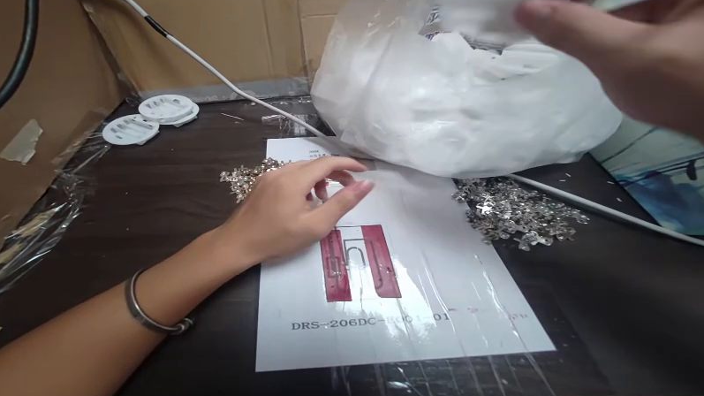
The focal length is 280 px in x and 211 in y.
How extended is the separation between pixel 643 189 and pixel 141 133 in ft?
1.901

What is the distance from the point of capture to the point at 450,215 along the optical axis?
0.303m

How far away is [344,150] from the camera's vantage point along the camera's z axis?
0.338m

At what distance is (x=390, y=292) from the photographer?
25.0cm

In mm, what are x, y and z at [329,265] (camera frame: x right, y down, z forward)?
(-21, 76, 255)

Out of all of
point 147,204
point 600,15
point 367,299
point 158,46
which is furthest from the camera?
point 158,46

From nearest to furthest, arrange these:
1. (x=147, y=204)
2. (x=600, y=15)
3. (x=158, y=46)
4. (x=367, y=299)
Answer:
1. (x=600, y=15)
2. (x=367, y=299)
3. (x=147, y=204)
4. (x=158, y=46)

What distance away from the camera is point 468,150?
29.0 cm

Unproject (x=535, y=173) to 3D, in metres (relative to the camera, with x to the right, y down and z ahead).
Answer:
(0.210, -0.042, 0.359)

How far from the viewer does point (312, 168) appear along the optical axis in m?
0.199

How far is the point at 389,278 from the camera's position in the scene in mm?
256

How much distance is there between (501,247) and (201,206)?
0.294 m

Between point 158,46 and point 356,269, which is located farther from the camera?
point 158,46

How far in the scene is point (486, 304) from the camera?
25.5 centimetres

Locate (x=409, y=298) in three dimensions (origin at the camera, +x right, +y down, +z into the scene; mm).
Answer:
(42, 104, 249)

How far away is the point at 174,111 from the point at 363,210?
310 mm

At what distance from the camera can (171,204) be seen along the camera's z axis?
0.897ft

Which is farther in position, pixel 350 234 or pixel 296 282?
pixel 350 234

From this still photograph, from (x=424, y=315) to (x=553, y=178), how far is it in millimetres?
255

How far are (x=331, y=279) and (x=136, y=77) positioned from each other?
424 millimetres

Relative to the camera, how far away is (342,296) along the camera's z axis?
242 millimetres

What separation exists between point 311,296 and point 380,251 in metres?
0.077
